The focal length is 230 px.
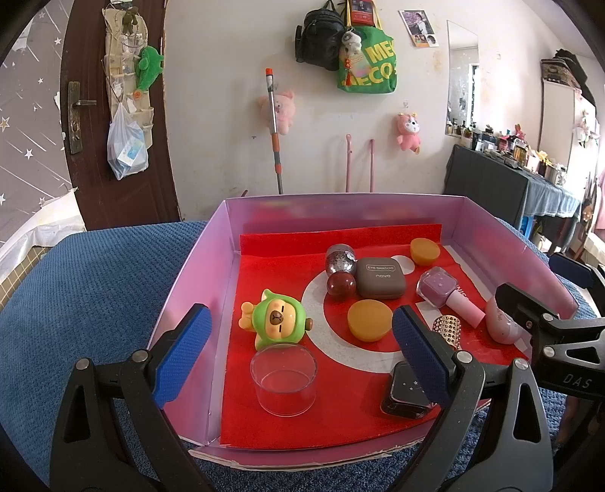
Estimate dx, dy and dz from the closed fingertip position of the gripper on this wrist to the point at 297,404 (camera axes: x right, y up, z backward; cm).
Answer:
(-0.1, -5.6, 2.3)

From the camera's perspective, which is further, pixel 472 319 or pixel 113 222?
pixel 113 222

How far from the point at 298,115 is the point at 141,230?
105.7cm

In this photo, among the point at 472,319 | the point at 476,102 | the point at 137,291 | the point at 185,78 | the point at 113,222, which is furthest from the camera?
the point at 476,102

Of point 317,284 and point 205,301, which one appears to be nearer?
point 205,301

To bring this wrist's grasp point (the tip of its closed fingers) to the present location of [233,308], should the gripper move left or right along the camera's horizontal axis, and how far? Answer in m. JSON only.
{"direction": "left", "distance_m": 0.058}

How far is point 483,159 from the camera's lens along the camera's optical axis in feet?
3.15

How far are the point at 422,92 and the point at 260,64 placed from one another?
37.22 inches

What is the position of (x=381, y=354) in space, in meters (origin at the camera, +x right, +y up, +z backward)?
(0.061, -0.084, -0.153)

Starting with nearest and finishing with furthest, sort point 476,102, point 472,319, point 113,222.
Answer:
point 472,319
point 113,222
point 476,102

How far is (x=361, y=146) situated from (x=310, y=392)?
131.8 cm

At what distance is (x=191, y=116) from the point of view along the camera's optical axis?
1058 millimetres

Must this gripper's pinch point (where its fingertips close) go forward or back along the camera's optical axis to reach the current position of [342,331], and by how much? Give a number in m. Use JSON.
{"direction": "forward", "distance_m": 0.044}

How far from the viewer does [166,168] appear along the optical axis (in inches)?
44.95

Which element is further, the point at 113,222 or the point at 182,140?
the point at 182,140

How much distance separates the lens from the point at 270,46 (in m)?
0.89

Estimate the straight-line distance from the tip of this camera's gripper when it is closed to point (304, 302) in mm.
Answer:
73

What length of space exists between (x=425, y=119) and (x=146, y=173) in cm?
159.6

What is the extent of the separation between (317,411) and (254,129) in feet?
4.17

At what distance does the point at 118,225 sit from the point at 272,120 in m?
0.85

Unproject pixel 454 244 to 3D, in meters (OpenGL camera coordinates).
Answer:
(0.214, -0.004, -0.273)

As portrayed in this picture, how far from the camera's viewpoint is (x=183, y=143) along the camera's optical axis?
1137mm

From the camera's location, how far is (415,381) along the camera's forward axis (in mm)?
112

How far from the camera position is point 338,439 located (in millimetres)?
99

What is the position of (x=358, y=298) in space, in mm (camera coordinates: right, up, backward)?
(53, -52, -203)

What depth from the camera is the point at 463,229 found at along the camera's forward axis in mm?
262

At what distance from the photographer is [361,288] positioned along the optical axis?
20.0cm
